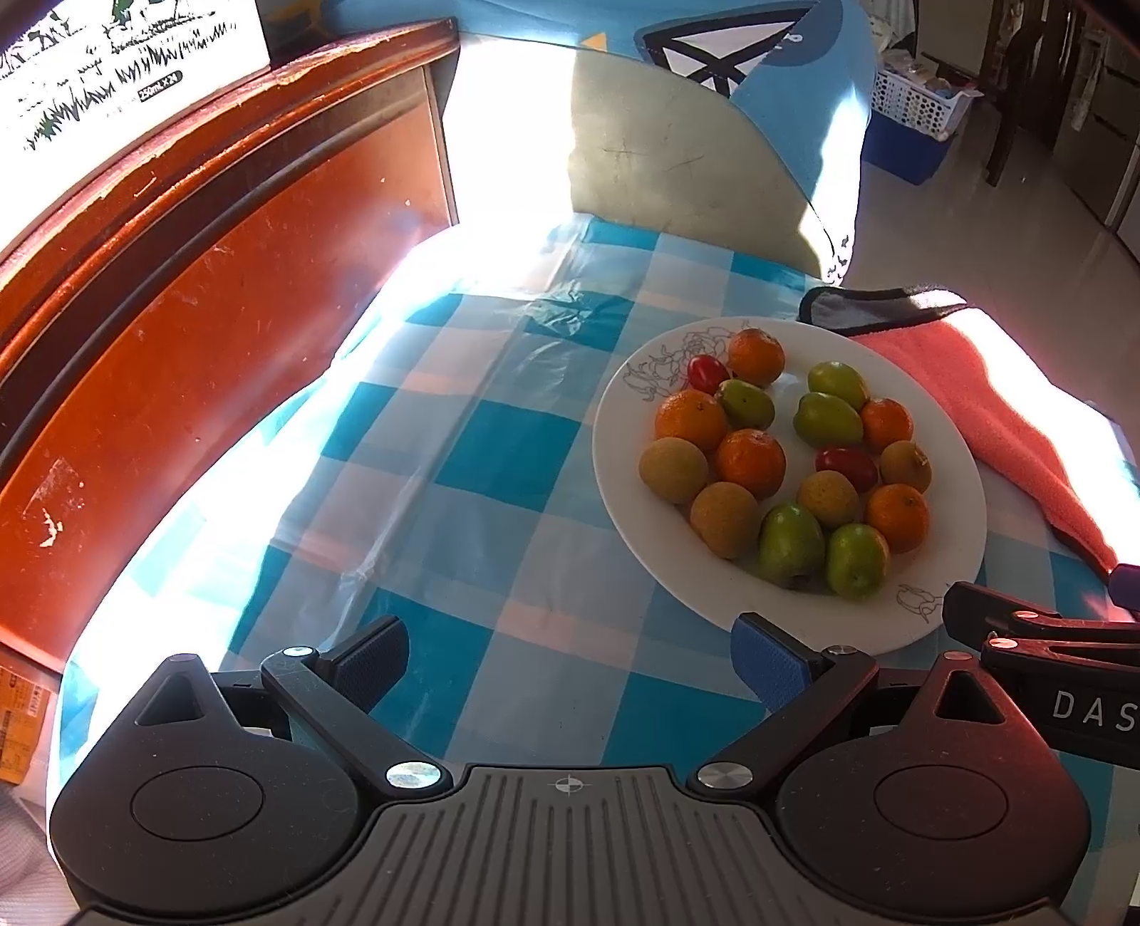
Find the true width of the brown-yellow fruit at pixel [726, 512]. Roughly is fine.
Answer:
roughly 3 cm
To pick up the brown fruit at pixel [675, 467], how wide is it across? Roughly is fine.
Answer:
roughly 3 cm
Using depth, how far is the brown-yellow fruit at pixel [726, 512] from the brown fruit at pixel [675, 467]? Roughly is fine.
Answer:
roughly 3 cm
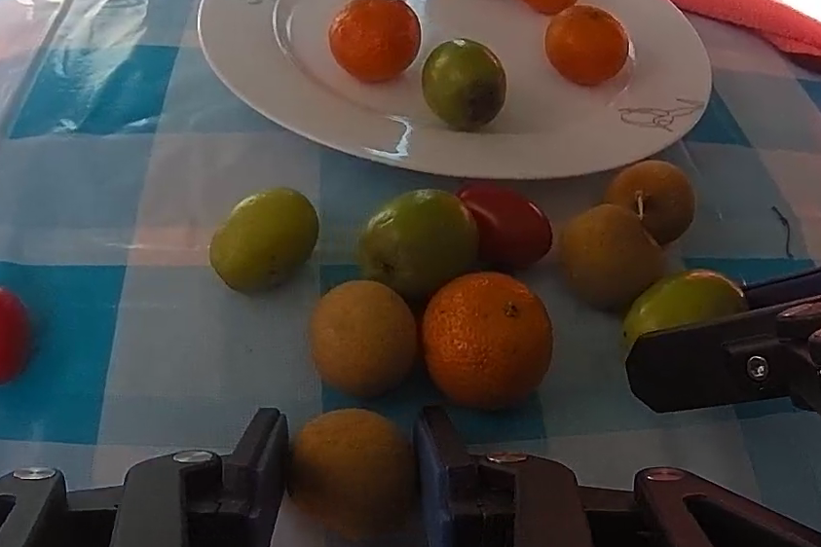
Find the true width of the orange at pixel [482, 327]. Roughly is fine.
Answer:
roughly 3 cm
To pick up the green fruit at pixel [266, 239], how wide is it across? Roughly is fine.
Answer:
roughly 3 cm
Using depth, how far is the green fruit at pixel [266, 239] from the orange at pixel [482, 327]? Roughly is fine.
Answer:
roughly 6 cm
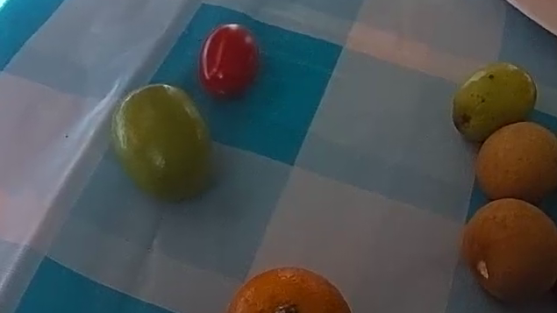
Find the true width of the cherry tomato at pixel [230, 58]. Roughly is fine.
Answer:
roughly 2 cm
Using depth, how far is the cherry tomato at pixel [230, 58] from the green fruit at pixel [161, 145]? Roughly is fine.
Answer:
roughly 4 cm
